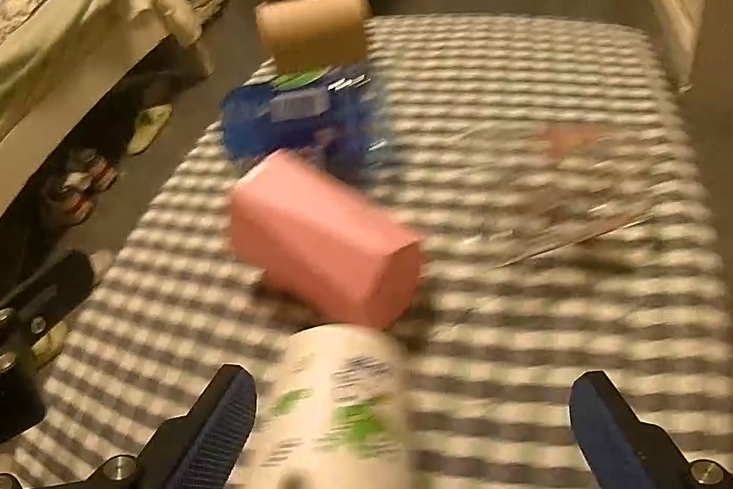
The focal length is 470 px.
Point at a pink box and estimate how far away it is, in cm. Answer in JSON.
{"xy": [324, 242], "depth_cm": 20.9}
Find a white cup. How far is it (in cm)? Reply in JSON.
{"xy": [339, 437], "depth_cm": 14.0}
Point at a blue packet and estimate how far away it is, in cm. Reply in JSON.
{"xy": [301, 115], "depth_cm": 27.4}
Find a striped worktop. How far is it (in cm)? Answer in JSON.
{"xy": [530, 77], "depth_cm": 36.5}
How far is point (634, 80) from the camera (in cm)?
34.6
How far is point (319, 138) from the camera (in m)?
0.28
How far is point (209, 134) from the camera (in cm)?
38.2
